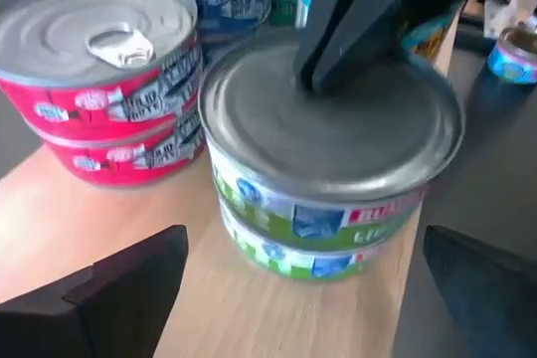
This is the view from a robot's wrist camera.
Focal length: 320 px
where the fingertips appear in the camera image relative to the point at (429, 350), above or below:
Above.
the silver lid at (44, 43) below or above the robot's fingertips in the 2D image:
Above.
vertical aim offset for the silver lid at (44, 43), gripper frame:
Up by 6.4 centimetres.
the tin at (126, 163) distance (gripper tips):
10.1 centimetres.
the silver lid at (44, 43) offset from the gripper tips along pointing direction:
4.6 centimetres.
